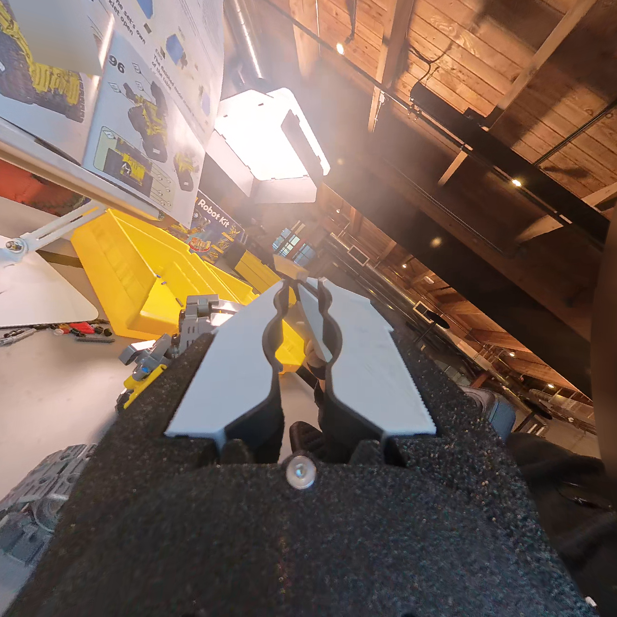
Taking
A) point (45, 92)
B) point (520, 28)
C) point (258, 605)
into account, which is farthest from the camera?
point (520, 28)

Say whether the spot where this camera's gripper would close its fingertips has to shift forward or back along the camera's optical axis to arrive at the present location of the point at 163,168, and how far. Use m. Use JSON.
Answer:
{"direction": "forward", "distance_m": 0.164}

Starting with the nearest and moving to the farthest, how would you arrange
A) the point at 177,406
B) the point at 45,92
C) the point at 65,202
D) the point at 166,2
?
the point at 177,406, the point at 45,92, the point at 166,2, the point at 65,202

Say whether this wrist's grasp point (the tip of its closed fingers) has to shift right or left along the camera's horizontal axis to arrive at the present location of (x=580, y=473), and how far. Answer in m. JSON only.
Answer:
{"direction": "right", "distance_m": 0.315}

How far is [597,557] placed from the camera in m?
0.215

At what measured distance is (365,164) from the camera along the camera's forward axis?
392.8 cm

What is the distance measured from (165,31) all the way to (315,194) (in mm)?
424

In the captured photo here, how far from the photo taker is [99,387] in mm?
268

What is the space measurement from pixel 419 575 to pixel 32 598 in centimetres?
6.0

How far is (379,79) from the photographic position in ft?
9.361

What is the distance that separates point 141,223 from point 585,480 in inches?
31.23

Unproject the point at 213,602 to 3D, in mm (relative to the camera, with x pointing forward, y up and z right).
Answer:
(37, -43, -14)

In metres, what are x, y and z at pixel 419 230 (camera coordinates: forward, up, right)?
(3.990, 1.206, 1.711)

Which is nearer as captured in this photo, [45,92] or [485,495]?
[485,495]

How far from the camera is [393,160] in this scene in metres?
3.793

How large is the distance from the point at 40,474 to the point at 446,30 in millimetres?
3629

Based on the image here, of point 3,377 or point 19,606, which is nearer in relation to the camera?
point 19,606

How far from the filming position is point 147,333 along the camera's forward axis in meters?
0.361

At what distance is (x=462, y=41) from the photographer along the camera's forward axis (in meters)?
2.287

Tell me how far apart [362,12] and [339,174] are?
1748 mm

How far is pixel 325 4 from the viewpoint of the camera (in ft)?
9.580

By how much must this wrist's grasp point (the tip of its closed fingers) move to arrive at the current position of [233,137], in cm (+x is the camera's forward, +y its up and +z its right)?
(52.3, 43.2, -19.5)

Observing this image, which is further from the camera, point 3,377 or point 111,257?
point 111,257

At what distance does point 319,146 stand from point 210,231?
358mm

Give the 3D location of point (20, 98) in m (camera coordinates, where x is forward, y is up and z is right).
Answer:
(0.175, 0.142, -0.195)

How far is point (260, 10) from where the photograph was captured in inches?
131.41

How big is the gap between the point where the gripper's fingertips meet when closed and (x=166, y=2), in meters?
0.367
